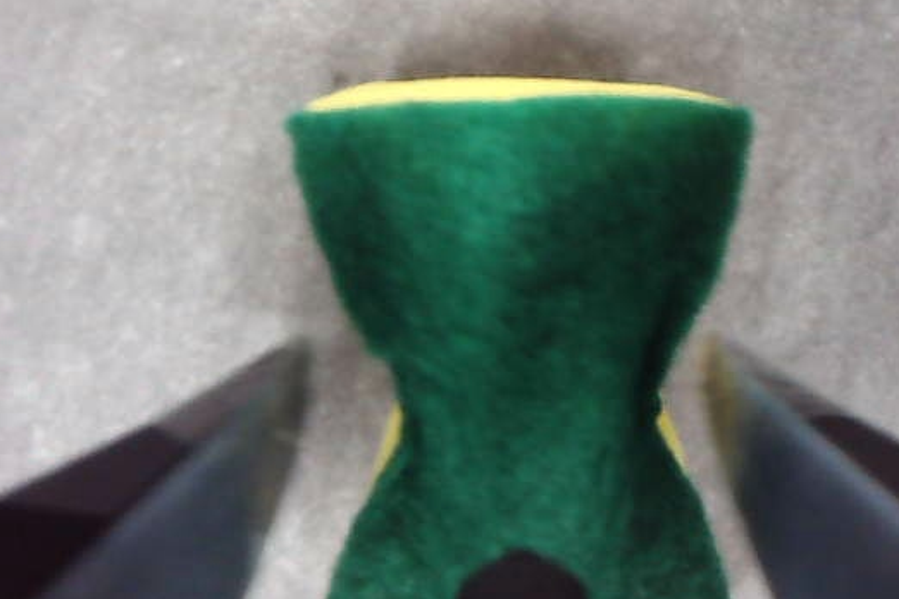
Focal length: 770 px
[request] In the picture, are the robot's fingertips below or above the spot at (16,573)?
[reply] above
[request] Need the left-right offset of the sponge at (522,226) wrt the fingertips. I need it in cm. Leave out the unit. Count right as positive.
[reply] 0.2
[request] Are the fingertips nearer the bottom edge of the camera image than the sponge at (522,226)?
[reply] yes
